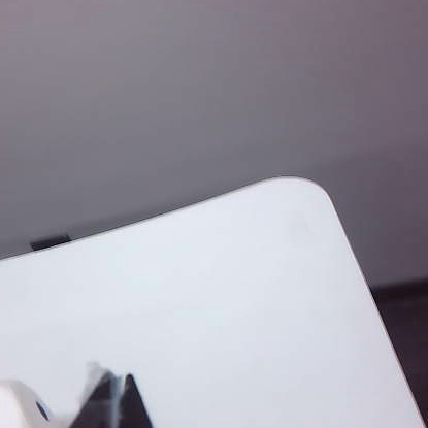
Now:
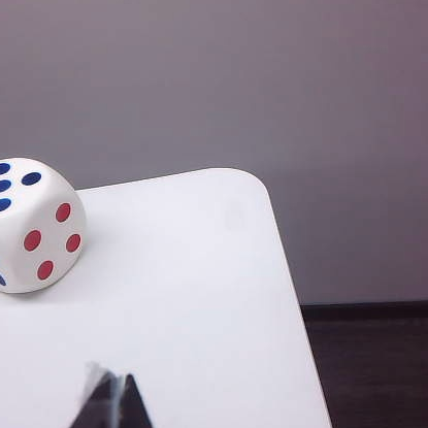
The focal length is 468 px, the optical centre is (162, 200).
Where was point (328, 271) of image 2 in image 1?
[408, 250]
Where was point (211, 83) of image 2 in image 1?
[254, 84]
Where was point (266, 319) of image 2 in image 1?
[349, 340]
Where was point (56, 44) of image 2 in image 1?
[96, 78]
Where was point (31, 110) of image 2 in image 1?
[83, 143]
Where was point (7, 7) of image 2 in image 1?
[46, 52]
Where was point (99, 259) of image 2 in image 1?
[172, 294]
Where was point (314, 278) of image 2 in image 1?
[394, 260]
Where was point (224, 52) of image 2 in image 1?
[262, 52]
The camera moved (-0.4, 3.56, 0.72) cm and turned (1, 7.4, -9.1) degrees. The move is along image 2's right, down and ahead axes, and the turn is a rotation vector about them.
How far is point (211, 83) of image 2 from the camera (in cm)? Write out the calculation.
In image 1: (254, 84)
Lens distortion: small
Without the rotation = (254, 84) rotated by (-1, -7.4, 9.1) degrees = (208, 106)
Disparity in y = 106 - 83 = 23 px
Pixels from centre = 106 - 200 = -94 px
Depth = (focal length · move down - pixels from centre · move ahead) / disparity = (468 · 3.56 - (-94) · 0.72) / 23 = (1666.08 - (-67.68)) / 23 = 1733.76 / 23 = 75.4 cm
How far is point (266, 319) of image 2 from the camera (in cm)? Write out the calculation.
In image 1: (349, 340)
Lens distortion: small
Without the rotation = (349, 340) rotated by (-1, -7.4, 9.1) degrees = (259, 366)
Disparity in y = 366 - 319 = 47 px
Pixels from centre = 366 - 200 = 166 px
Depth = (focal length · move down - pixels from centre · move ahead) / disparity = (468 · 3.56 - 166 · 0.72) / 47 = (1666.08 - 119.52) / 47 = 1546.56 / 47 = 32.9 cm
